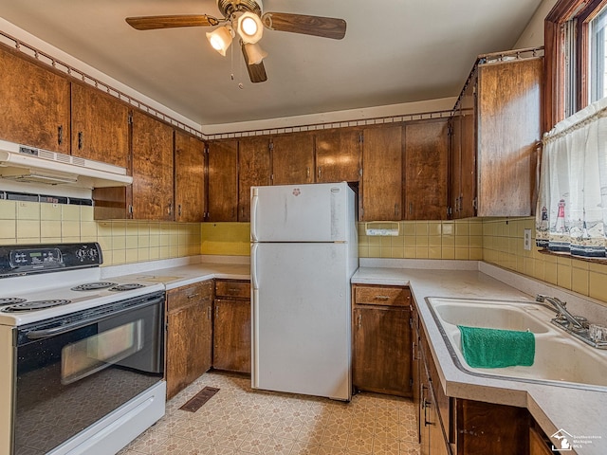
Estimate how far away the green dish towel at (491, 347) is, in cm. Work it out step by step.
Endpoints: (460, 346), (535, 352)
Actual span ≈ 29.0 cm
Span in the image = √((535 − 460)² + (352 − 346)²) = 75 px
Focal length ≈ 300 px
Distance from the camera = focal length × actual span / span in the image = 300 × 29.0 / 75 = 116.0 cm
